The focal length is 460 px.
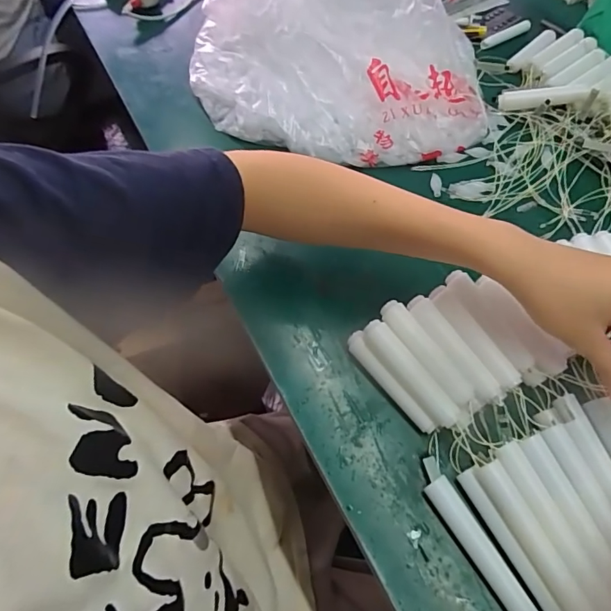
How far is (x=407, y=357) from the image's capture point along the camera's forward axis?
0.331m

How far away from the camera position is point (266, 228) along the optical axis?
1.156ft

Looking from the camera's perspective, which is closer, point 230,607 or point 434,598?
point 434,598

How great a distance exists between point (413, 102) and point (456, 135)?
0.058 m

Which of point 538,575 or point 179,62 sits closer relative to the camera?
point 538,575

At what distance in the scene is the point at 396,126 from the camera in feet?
1.510

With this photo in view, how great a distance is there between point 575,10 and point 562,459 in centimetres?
65.0

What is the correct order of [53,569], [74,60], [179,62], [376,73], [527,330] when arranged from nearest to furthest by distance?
[53,569]
[527,330]
[376,73]
[179,62]
[74,60]

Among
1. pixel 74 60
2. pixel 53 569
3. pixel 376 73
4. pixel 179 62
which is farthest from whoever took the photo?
pixel 74 60

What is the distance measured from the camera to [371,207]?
30.4 cm

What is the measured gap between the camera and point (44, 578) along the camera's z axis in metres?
0.186

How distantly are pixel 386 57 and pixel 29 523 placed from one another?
0.488 m

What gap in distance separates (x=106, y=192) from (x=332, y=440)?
8.62 inches

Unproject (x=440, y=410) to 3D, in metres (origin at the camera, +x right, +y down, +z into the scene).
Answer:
(0.093, 0.071, 0.314)

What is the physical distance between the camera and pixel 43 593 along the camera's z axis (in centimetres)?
18.4

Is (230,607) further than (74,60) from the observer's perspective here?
No

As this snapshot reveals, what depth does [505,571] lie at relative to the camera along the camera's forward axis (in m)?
0.282

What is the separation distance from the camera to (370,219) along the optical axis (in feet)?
1.004

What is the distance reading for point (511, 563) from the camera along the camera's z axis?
28.2cm

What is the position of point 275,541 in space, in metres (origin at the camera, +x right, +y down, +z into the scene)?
(-0.029, 0.246, 0.500)

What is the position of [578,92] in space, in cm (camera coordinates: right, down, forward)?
(29.2, -22.8, 46.2)

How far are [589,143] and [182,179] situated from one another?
0.408 metres

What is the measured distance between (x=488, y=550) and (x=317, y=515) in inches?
13.03
